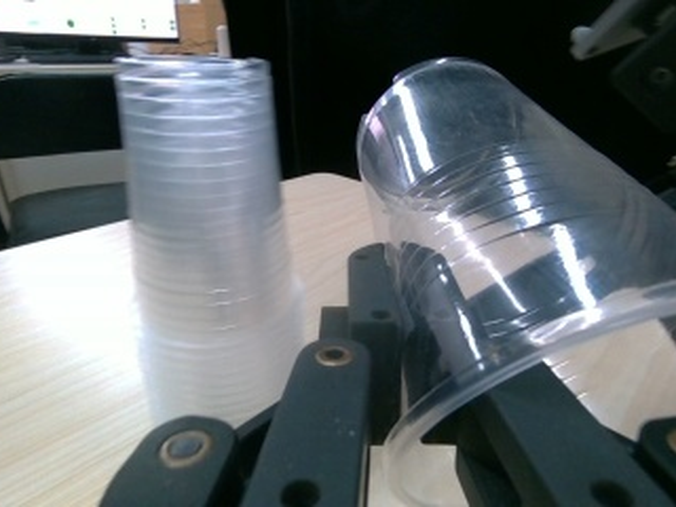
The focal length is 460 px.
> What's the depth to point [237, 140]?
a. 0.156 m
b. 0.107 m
a.
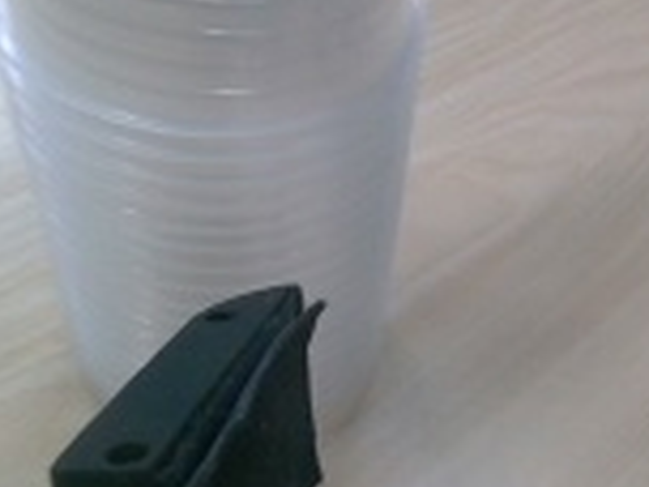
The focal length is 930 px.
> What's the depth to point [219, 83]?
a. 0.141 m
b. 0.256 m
a.
